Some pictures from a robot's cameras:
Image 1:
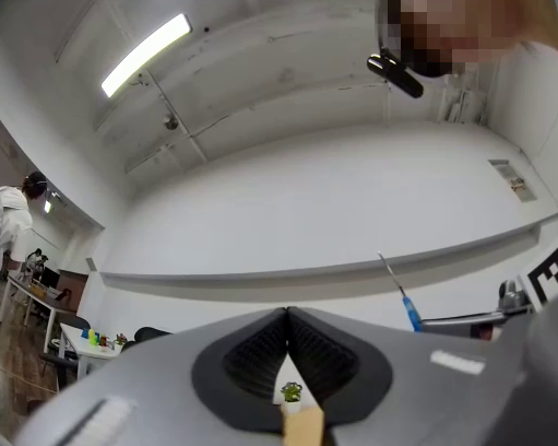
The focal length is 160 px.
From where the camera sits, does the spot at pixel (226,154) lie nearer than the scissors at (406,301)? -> No
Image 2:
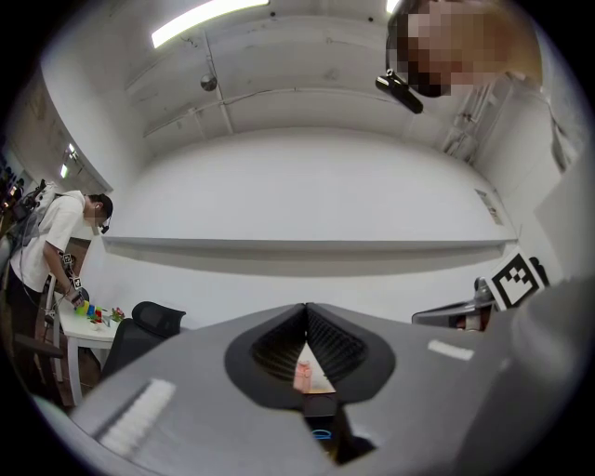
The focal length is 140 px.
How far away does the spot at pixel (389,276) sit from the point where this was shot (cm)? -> 71.7 cm
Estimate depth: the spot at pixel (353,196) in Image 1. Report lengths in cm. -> 104.6 cm
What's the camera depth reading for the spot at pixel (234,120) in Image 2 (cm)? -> 134.9 cm
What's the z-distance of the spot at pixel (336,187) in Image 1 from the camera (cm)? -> 113.1 cm
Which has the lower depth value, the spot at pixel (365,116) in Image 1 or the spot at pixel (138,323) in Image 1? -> The spot at pixel (138,323) in Image 1
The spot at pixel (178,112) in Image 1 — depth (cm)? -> 169.3 cm
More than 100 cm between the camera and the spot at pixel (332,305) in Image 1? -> No
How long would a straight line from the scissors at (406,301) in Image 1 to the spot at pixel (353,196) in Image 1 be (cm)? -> 98.3 cm
